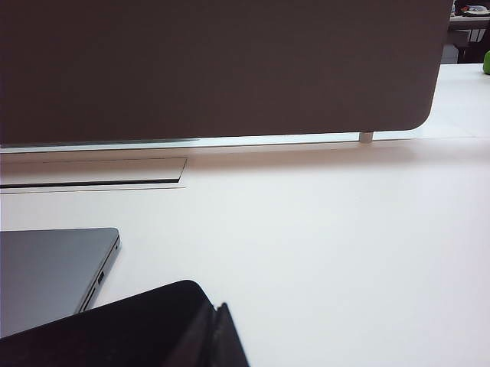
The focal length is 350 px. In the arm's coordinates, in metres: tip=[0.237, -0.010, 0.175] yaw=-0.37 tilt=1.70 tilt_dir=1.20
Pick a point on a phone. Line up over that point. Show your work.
Phone: pixel (108, 329)
Going straight down, the gripper lands: below the picture
Gap right in the picture ≈ -0.100 m
Gap up in the picture ≈ 0.116 m
Picture right, in the arm's axes = (cos(yaw), sin(yaw)) = (cos(-0.37), sin(-0.37)) = (0.932, -0.362)
Picture up, in the arm's axes = (-sin(yaw), cos(yaw)) = (0.362, 0.932)
Move = gap right · picture right + gap up · picture up = -0.100 · (0.932, -0.362) + 0.116 · (0.362, 0.932) = (-0.051, 0.144) m
Goal = tip + move = (0.237, -0.010) + (-0.051, 0.144) = (0.186, 0.134) m
Distance to move = √((-0.051)² + 0.144²) = 0.153 m
Already lined up (within 0.02 m)? 0.153 ≥ 0.02, so no
